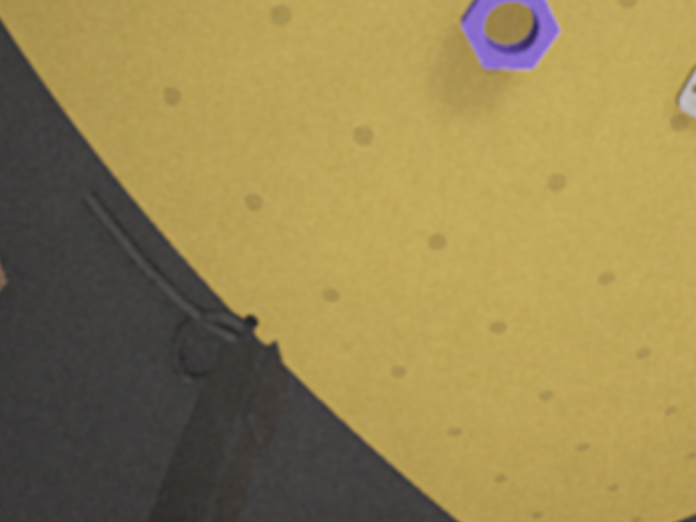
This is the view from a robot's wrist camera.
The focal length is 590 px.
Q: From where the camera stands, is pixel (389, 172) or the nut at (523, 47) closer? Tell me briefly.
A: The nut at (523, 47) sits closer.
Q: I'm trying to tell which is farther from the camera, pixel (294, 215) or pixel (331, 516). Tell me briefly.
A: It would be pixel (331, 516).
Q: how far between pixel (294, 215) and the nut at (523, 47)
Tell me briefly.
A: That's roughly 0.103 meters.
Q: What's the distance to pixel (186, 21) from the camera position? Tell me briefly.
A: I'd estimate 0.183 meters.
